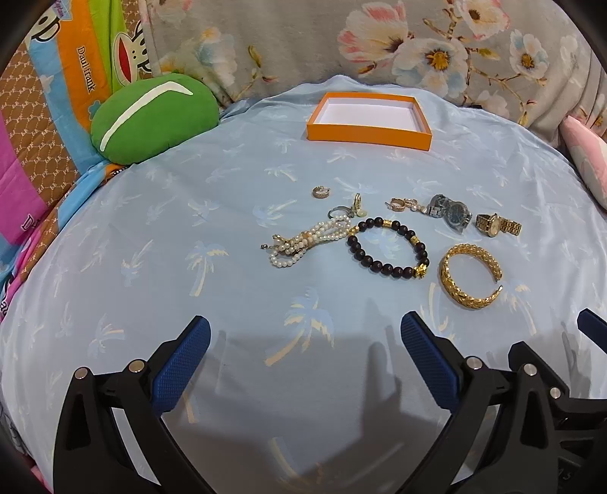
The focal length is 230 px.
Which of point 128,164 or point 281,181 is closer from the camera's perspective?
point 281,181

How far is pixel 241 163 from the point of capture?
1.052 feet

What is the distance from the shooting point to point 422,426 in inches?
3.37

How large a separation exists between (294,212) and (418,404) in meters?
0.189

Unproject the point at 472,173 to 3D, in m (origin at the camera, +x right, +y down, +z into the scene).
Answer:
(0.251, -0.109, 0.268)

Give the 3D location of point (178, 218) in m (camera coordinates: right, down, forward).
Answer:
(-0.142, -0.032, 0.236)

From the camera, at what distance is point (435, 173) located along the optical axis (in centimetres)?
26.7

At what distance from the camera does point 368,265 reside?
0.167m

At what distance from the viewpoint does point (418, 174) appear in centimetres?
26.5

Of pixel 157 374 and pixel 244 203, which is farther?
pixel 244 203

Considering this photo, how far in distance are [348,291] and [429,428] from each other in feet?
0.346

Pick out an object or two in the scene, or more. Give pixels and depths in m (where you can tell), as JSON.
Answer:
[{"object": "gold bangle", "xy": [470, 276]}, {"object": "green cushion", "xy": [151, 116], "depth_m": 0.404}, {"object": "pearl bracelet", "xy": [309, 239]}, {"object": "empty orange box", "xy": [368, 122]}, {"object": "gold watch", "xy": [497, 225], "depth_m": 0.174}, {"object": "dark bead bracelet", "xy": [387, 247]}]

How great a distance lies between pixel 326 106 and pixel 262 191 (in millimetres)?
339

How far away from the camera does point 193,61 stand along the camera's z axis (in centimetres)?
45.2

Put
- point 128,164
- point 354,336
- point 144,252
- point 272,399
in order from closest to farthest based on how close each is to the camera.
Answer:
point 272,399, point 354,336, point 144,252, point 128,164

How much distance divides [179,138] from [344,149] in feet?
1.291

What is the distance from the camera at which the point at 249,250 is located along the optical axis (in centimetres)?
19.1

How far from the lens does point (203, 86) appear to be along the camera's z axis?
0.506 metres
